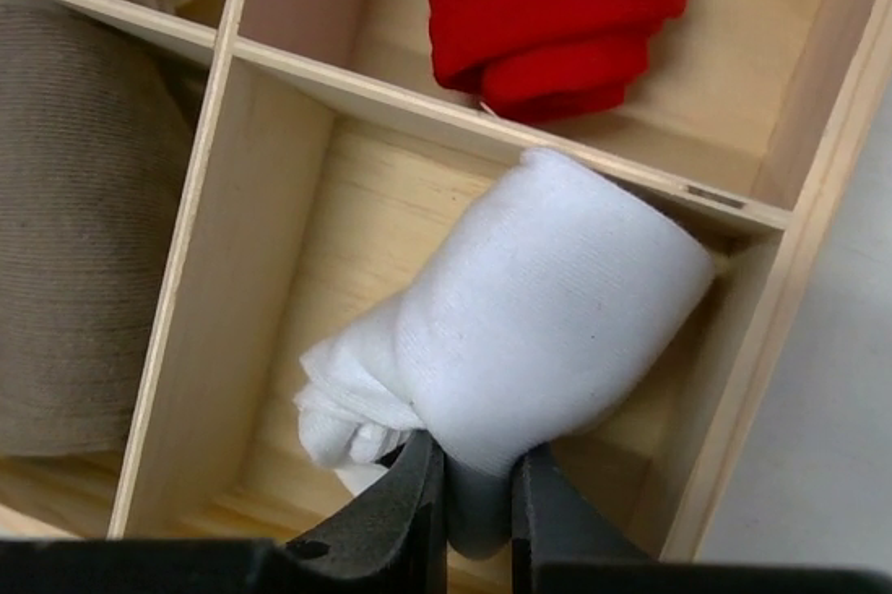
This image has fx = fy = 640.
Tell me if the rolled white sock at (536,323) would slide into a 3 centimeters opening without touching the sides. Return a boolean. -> false
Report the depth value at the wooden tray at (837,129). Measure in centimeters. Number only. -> 10.4
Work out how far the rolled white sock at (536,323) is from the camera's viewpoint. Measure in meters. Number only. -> 0.111
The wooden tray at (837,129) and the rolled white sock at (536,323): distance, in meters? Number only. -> 0.059
